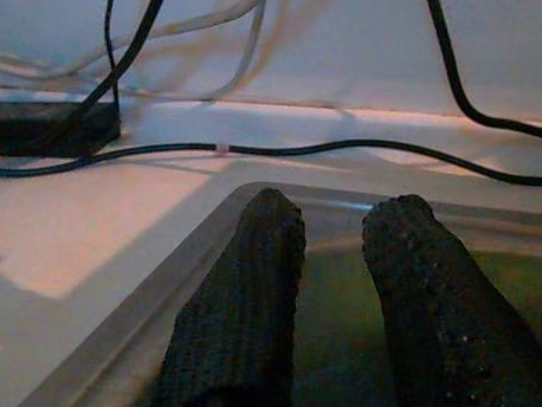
the spot at (126, 176) distance from viewpoint ... 34.6 cm.
the spot at (192, 115) distance from viewpoint ... 38.1 cm.
the spot at (324, 23) distance from viewpoint ... 31.6 cm.
